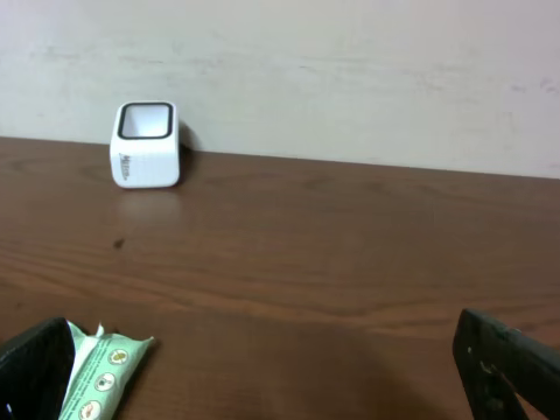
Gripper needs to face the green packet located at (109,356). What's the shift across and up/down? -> left: 9.9 cm; down: 12.2 cm
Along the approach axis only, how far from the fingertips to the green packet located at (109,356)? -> 11.4 cm
